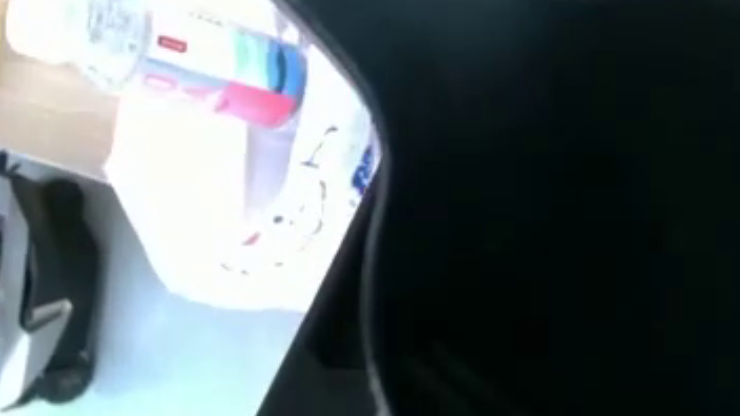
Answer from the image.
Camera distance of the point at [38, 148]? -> roughly 0.768 meters
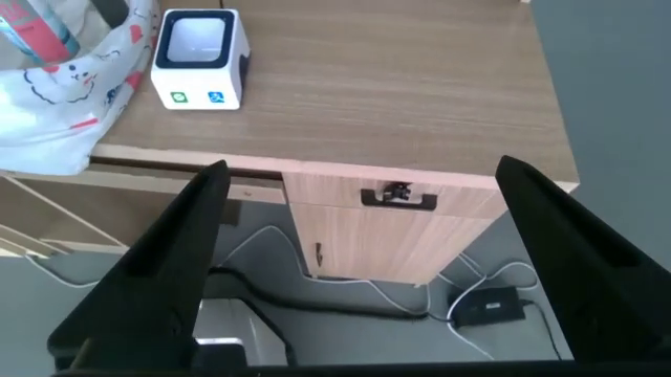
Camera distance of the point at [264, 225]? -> roughly 1.128 meters
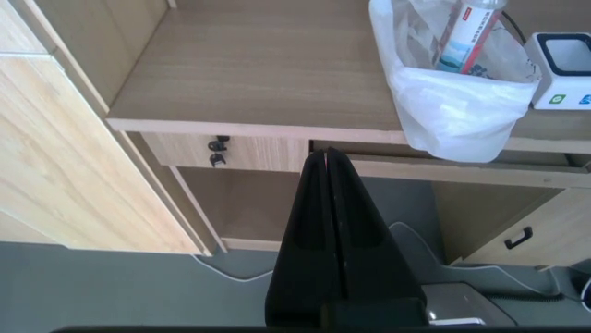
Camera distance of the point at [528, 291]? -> roughly 0.994 meters
